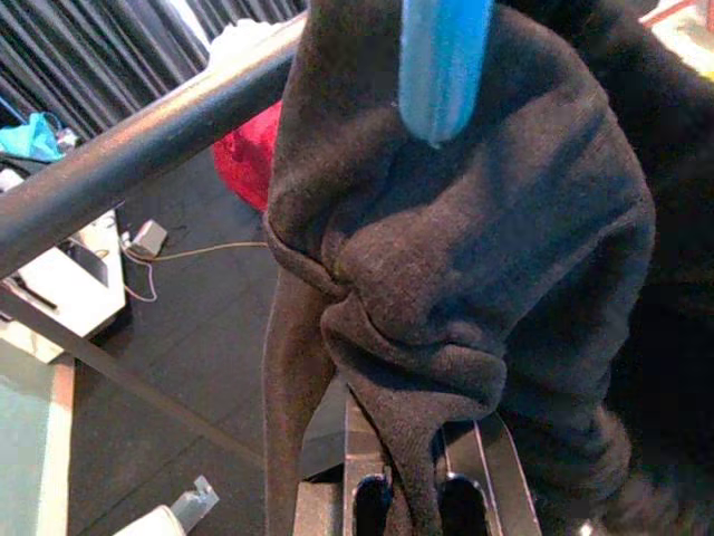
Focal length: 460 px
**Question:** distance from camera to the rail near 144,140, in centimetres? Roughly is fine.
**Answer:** about 15 cm

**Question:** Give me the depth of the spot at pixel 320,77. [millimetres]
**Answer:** about 71 mm

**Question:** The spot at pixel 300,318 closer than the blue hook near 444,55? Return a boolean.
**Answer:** false

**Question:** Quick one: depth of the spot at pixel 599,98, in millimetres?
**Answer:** about 69 mm

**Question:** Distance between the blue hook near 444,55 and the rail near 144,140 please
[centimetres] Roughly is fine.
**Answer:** about 12 cm

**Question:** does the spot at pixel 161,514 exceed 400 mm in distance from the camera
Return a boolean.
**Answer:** true

